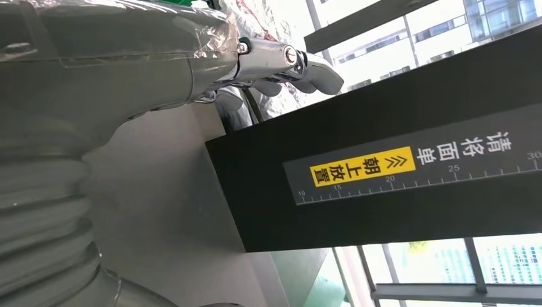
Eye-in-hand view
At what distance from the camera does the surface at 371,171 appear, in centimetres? 21.9 cm
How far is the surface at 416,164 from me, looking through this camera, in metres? 0.202 m
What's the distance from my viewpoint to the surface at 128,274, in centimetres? 18.9 cm
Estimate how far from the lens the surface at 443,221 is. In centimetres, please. 20.2 cm
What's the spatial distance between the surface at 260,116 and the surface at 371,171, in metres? 0.161 m
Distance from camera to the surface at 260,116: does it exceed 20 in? no
